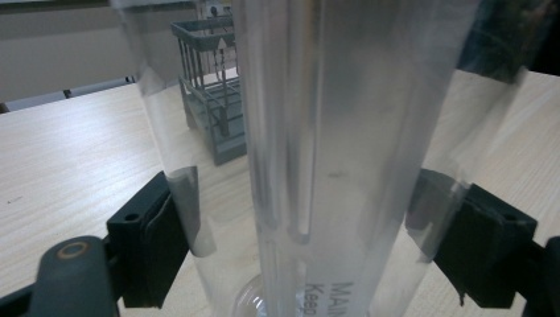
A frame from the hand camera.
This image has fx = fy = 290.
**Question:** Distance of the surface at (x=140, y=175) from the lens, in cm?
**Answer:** 23.8 centimetres

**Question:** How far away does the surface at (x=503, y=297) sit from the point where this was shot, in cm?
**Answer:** 7.0 centimetres

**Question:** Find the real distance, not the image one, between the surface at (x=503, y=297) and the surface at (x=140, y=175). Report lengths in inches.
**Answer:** 9.5 inches

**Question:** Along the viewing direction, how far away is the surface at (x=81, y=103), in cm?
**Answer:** 36.3 centimetres

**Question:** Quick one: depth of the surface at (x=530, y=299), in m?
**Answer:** 0.062 metres

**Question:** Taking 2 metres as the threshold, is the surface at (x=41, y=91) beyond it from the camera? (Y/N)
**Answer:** N

